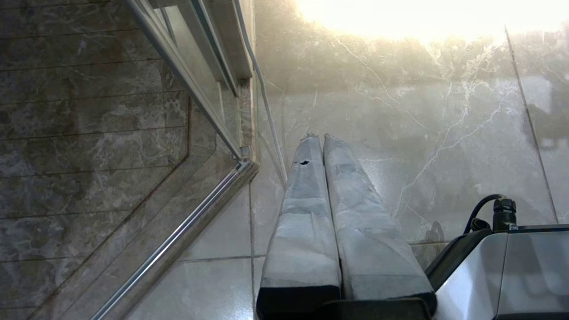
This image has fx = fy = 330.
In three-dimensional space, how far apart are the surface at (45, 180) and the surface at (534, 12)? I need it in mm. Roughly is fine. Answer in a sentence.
I get 1089 mm.
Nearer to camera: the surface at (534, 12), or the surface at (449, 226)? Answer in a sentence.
The surface at (449, 226) is nearer the lens.
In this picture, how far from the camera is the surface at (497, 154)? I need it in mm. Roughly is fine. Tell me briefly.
636 mm or so.
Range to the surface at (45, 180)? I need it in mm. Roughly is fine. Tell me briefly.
Looks like 579 mm.
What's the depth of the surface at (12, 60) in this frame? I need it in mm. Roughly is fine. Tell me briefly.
Around 649 mm.
